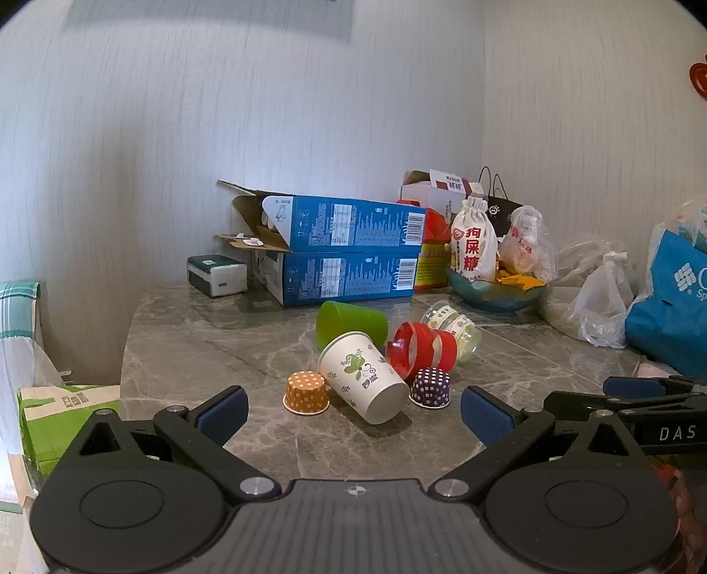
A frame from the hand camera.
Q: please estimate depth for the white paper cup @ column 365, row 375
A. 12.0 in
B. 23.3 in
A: A
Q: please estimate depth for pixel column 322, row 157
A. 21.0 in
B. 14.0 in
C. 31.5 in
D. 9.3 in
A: C
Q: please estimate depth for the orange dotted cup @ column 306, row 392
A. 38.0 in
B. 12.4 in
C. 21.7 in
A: B
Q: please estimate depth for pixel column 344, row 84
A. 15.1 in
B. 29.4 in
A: B
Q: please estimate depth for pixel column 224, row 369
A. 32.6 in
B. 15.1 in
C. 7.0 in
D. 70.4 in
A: B
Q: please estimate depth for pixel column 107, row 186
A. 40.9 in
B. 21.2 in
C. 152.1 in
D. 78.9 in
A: B
